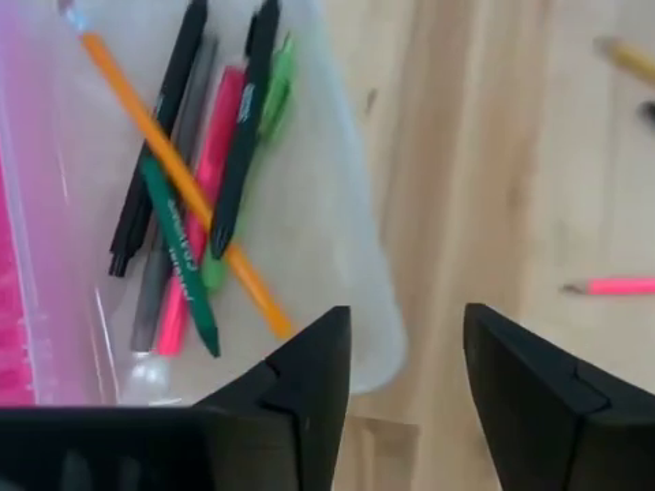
**Question:** How far does the orange pencil at pixel (176, 172) lie from the point of view of this shot? In centimetres, please. No need to be exact.
**Answer:** 20

**Question:** Can you tell how far the green pen at pixel (183, 259) is from the camera? In centimetres, please. No need to be exact.
**Answer:** 19

**Question:** The green pen at pixel (183, 259) to the orange pencil at pixel (176, 172), how far? In centimetres, please. No need to be exact.
**Answer:** 4

**Question:** Find the distance between the point at (448, 409) and the camera. In centimetres, please. No need to be exact.
**Answer:** 20

**Question:** How far is the point at (101, 227) located from the point at (40, 353)? In centimetres, please. No need to be exact.
**Answer:** 6

**Question:** Please report the distance between the lens and the point at (40, 353). In centimetres, please. No need to be exact.
**Answer:** 16

**Question:** What's the distance from my viewpoint to the point at (627, 261)? In centimetres, please. No need to be exact.
**Answer:** 22

**Question:** What is the depth value of the point at (382, 117)? In centimetres, please. No need to be exact.
**Answer:** 23

